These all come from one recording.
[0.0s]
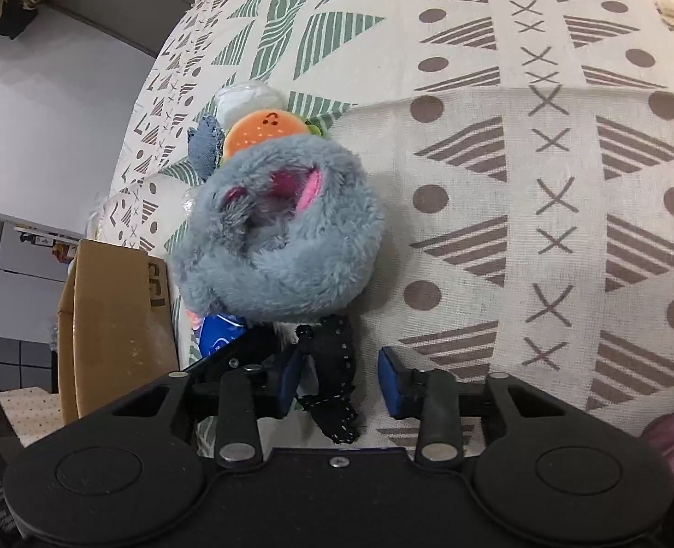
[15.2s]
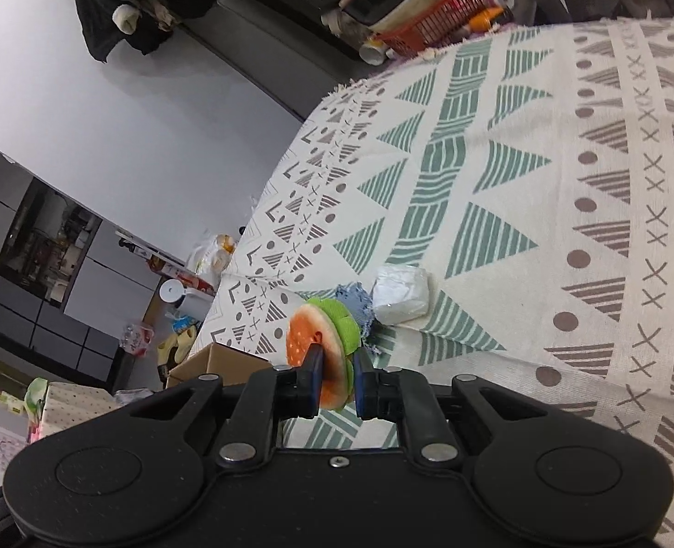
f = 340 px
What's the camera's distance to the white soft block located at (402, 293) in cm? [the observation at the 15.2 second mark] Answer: The camera sees the white soft block located at (402, 293) at a depth of 25.1 cm.
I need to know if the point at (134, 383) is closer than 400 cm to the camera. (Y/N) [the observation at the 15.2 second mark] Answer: Y
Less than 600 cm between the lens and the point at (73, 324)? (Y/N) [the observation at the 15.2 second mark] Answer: Y
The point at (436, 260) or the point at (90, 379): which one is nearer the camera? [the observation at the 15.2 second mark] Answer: Depth-wise, of the point at (436, 260) and the point at (90, 379), the nearer is the point at (436, 260).
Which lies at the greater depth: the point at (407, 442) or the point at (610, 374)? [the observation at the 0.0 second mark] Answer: Between the point at (610, 374) and the point at (407, 442), the one that lies farther from the camera is the point at (407, 442).
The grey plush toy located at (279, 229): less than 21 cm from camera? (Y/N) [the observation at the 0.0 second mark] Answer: Y
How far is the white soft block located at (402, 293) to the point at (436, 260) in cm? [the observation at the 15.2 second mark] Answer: The 3D distance between the white soft block located at (402, 293) and the point at (436, 260) comes to 4.9 cm.
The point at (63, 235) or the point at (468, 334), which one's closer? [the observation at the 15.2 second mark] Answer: Of the point at (468, 334) and the point at (63, 235), the shallower in depth is the point at (468, 334).
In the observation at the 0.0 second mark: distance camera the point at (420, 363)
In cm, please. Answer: The range from the camera to the point at (420, 363) is 14.3 cm.
